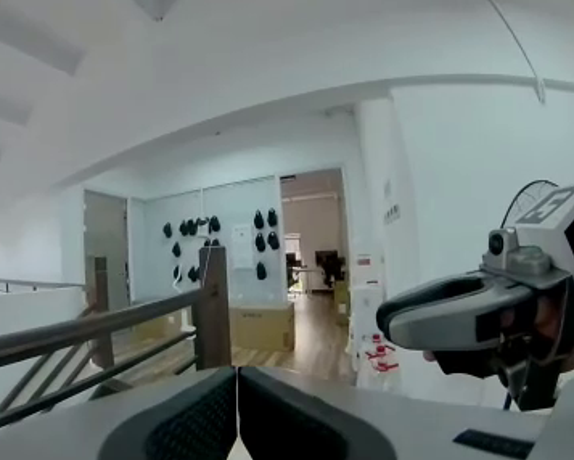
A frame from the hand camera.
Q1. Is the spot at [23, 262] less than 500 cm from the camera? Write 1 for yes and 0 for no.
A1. 1

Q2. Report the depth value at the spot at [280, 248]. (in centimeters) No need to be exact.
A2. Approximately 336 cm.

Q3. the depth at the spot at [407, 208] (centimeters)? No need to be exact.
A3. Approximately 140 cm.

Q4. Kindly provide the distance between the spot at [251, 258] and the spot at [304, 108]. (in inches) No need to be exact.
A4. Approximately 91 in.

